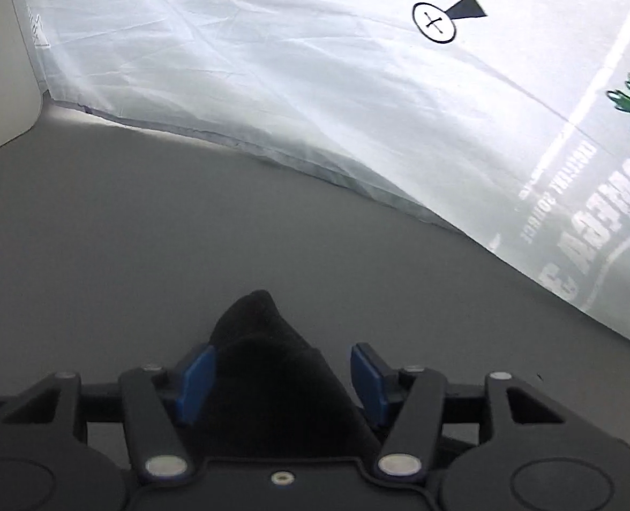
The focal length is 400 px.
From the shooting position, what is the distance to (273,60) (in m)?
0.303

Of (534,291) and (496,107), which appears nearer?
(496,107)

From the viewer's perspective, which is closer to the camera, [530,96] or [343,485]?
[343,485]

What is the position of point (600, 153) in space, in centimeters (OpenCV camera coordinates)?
(16.9, -5.8, 18.7)

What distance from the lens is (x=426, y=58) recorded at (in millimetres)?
227

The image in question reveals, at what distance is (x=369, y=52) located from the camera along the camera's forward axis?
250 mm

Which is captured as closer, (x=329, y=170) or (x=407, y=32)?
(x=407, y=32)

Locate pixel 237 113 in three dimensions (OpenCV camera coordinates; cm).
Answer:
(-7.5, -14.0, 37.4)

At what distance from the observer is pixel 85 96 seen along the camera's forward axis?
461mm

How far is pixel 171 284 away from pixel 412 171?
0.198 metres

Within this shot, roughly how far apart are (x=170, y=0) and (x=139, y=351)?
0.323 metres

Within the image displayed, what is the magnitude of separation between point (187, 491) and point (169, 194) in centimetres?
34.1

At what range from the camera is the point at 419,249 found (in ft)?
1.003

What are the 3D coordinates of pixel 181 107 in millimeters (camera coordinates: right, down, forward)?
(-146, -164, 407)

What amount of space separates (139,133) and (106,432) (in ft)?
1.253

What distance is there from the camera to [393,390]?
97 millimetres

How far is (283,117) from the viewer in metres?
0.340

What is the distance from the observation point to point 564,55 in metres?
0.165

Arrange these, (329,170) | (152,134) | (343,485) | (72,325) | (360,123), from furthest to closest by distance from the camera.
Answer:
1. (152,134)
2. (329,170)
3. (360,123)
4. (72,325)
5. (343,485)

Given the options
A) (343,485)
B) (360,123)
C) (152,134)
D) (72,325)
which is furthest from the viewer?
(152,134)

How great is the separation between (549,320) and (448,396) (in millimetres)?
217

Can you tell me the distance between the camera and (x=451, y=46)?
0.690 ft
